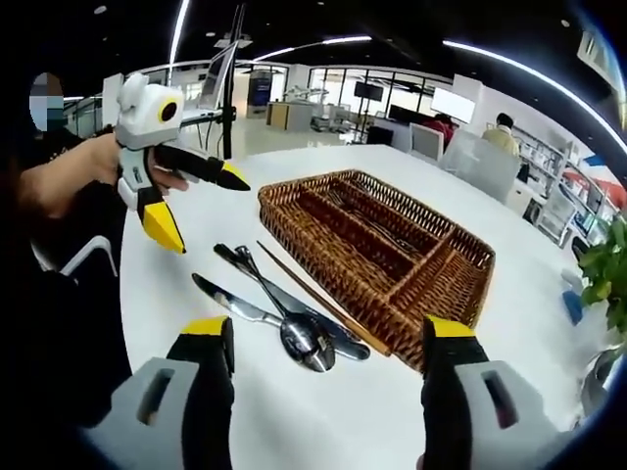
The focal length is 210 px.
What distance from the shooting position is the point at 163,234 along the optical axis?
0.416 feet

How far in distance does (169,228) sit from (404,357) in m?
0.243

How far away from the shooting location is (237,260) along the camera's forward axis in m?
0.256

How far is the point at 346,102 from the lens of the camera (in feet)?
16.629

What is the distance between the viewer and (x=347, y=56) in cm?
412.4

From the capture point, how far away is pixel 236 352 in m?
0.161

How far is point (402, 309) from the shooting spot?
8.69 inches

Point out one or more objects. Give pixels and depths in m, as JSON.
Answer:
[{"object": "knife", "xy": [224, 301], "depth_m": 0.204}, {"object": "spoon", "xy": [303, 338], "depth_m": 0.185}]

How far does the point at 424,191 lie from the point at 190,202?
620mm

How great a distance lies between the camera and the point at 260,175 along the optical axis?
491 mm

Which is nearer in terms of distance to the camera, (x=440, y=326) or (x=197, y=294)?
(x=440, y=326)

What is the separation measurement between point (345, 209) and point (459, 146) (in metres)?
0.967

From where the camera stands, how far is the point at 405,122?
3.614 meters

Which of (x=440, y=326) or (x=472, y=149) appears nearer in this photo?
(x=440, y=326)

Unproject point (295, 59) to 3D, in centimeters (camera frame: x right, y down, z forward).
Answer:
(-86.5, -508.7, 465.7)

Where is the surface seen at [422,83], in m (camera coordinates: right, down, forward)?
(2.476, -3.639, 3.838)

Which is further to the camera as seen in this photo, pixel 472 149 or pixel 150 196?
pixel 472 149

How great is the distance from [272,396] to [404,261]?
0.209 m
